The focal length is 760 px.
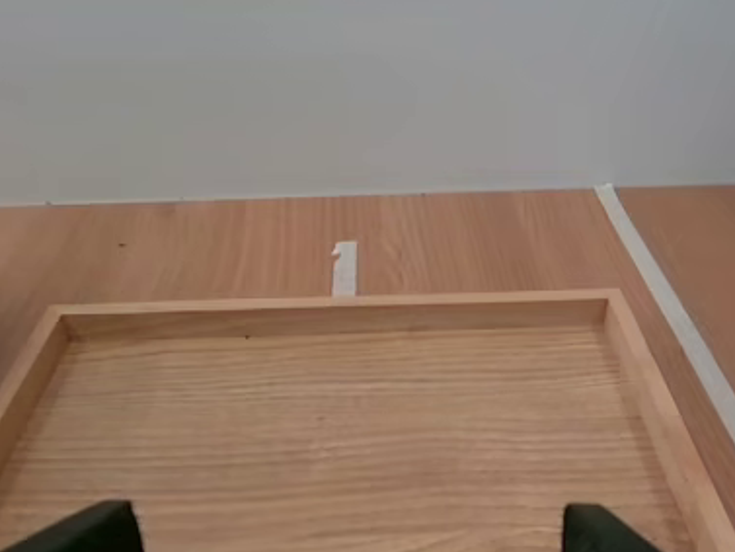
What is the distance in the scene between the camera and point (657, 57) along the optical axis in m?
0.442

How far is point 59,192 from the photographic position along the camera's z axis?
0.488 meters

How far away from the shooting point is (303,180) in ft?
1.585

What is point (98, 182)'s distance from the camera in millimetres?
485

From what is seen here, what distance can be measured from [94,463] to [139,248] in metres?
0.176

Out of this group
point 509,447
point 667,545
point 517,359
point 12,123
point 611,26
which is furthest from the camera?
point 12,123

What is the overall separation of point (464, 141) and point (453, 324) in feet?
0.533

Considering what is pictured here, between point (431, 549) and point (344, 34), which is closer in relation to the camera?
point (431, 549)

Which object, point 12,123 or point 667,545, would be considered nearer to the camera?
point 667,545

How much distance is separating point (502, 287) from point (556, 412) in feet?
0.346

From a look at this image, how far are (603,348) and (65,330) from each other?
24.1 centimetres

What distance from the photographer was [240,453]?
0.290m

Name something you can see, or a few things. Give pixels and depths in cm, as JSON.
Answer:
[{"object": "bare wooden tray", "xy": [338, 441], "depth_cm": 29.2}]

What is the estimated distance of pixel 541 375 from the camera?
0.317 m

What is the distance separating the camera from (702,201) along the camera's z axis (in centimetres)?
46.3

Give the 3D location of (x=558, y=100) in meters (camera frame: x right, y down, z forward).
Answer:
(0.116, -0.106, 0.455)

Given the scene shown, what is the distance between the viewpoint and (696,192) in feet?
1.554

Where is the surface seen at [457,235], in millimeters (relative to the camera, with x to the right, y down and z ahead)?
(53, -23, 439)
